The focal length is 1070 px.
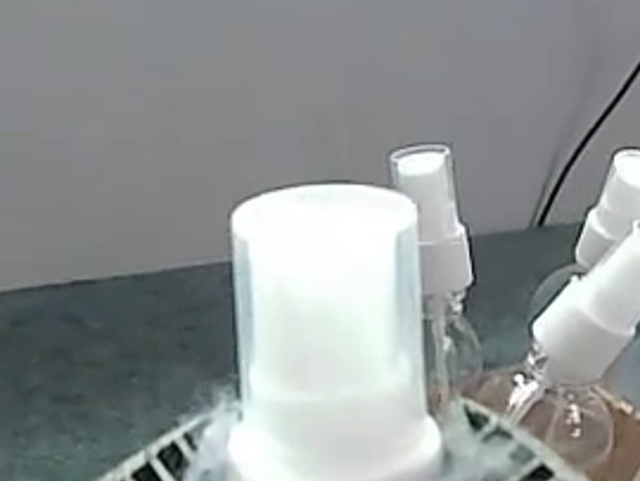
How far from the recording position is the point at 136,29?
56.6cm

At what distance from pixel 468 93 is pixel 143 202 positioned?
0.237 metres

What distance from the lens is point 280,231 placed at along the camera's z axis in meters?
0.111

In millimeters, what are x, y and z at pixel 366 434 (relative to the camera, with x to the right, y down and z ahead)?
(5, 20, 112)

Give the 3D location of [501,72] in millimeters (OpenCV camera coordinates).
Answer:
(122, -113, 725)

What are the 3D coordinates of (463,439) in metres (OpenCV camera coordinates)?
(0.017, 0.023, 0.123)

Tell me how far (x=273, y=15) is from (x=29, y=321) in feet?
0.712

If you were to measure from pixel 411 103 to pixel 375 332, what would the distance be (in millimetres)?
594

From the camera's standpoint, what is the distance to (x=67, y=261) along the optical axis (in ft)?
1.983

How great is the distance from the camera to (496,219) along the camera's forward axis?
2.585 ft

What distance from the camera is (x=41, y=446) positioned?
0.446 m

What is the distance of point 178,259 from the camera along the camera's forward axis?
65.4 centimetres

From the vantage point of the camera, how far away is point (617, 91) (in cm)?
80.0

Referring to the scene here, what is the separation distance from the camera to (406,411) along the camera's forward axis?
115 millimetres

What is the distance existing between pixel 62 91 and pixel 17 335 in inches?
5.07

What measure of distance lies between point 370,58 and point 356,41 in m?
0.016

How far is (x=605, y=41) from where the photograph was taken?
767 millimetres
